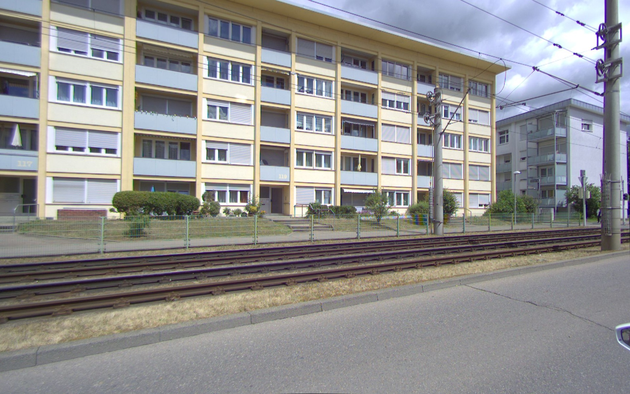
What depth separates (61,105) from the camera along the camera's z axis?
17.6 m

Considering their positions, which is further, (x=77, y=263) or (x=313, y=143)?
(x=313, y=143)

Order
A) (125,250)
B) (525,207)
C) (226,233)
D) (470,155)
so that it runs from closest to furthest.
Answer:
1. (125,250)
2. (226,233)
3. (525,207)
4. (470,155)

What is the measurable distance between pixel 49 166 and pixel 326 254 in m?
16.5

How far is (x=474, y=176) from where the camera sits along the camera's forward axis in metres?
31.3

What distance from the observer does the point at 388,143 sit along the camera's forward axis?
26.9 metres

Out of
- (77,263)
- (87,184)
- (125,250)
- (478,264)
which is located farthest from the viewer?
(87,184)

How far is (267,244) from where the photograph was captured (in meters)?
12.4

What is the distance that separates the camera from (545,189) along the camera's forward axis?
42.3m

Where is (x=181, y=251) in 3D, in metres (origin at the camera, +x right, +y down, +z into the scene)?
(-4.49, 1.64, 10.67)

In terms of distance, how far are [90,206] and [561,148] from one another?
4899 cm

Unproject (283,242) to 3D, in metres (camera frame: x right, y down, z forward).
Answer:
(-1.36, 1.65, 12.87)

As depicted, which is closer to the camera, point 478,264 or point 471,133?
point 478,264

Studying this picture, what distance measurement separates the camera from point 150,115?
19.2 metres

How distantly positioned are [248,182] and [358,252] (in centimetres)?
1282

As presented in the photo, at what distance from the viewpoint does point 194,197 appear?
18.6 metres

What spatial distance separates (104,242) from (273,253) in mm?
6641

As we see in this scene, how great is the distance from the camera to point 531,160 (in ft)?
137

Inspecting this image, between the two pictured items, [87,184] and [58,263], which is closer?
[58,263]

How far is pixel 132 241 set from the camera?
12137mm

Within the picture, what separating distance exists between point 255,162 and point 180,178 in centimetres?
481

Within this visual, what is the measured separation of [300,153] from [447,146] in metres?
14.6

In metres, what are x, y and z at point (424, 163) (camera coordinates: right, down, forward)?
(9.89, -3.22, 29.82)
